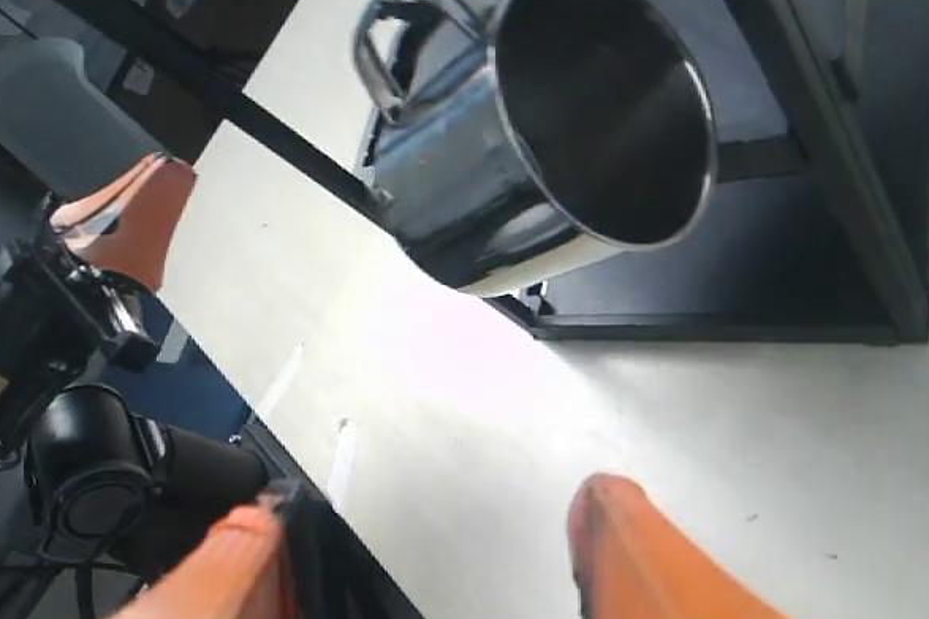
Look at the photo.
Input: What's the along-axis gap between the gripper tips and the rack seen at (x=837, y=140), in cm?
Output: It's 15.7 centimetres.
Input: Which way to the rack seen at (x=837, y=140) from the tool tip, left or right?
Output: Easy: right.
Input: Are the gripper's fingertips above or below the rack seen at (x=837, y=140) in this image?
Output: The gripper's fingertips appear below the rack seen at (x=837, y=140) in the image.
